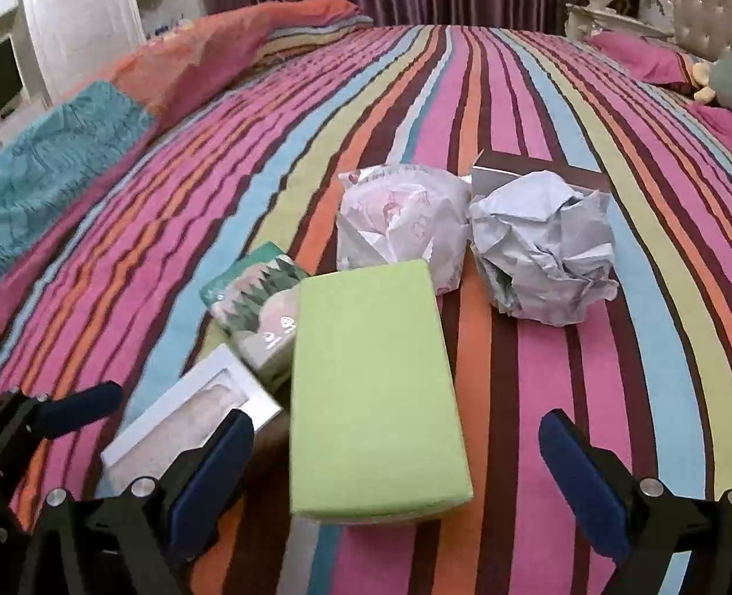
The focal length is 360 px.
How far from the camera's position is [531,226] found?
0.421 ft

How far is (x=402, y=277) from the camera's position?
120 millimetres

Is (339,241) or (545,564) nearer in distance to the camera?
(545,564)

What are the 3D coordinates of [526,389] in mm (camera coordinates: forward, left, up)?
(140, -70, -40)

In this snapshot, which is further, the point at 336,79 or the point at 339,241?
the point at 336,79

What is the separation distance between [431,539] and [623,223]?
0.759 ft

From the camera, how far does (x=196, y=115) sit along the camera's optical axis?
498 mm

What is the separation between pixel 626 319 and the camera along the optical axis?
0.497ft

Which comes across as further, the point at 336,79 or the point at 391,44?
the point at 391,44

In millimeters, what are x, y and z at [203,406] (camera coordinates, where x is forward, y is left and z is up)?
(127, 66, -42)

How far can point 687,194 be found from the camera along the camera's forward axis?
218 mm

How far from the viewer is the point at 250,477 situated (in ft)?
0.424

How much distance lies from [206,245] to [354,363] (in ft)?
0.626

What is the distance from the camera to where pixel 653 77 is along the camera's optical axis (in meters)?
0.468

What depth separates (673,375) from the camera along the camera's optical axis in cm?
12.5

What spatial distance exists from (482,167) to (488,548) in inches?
7.13

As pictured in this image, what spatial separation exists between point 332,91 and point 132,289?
375mm
